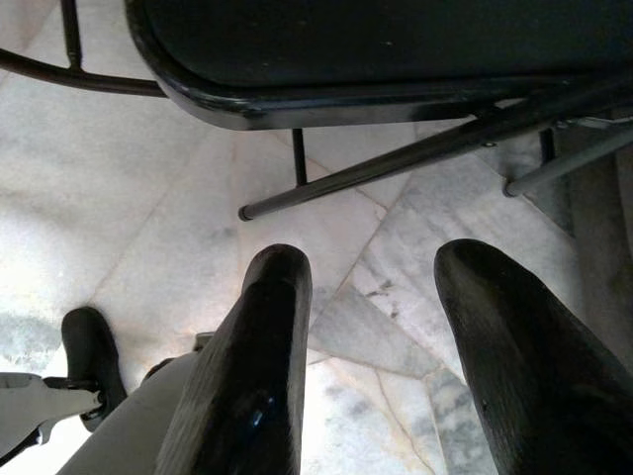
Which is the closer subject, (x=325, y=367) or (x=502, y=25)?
(x=502, y=25)

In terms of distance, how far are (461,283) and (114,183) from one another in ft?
2.163

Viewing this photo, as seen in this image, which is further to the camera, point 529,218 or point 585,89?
point 529,218

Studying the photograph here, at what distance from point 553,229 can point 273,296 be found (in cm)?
73.9

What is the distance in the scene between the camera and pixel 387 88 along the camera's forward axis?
23.9cm

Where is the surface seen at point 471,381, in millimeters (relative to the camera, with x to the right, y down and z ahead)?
(34, 32, 87)

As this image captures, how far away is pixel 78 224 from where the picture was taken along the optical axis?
2.087 feet

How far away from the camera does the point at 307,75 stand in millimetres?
232

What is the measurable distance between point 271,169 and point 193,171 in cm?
12.6

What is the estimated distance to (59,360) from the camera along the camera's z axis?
63.4cm

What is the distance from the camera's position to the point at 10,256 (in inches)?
24.88

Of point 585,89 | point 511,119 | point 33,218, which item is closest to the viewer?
point 585,89

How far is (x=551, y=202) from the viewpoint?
68.7 cm

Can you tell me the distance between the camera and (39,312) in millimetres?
633

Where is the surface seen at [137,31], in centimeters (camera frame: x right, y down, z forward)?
(-10.8, -12.1, 23.7)

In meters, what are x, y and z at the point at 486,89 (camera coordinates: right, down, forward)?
(0.103, -0.088, 0.244)

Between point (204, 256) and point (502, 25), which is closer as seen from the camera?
point (502, 25)

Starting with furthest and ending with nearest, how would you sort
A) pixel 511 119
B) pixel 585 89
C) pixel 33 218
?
pixel 33 218
pixel 511 119
pixel 585 89

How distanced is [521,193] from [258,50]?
55.9 centimetres

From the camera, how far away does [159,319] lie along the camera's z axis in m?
0.638

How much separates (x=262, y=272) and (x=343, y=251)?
0.580 metres

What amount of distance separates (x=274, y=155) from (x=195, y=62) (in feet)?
1.389

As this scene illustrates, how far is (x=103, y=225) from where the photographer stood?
63.8 centimetres
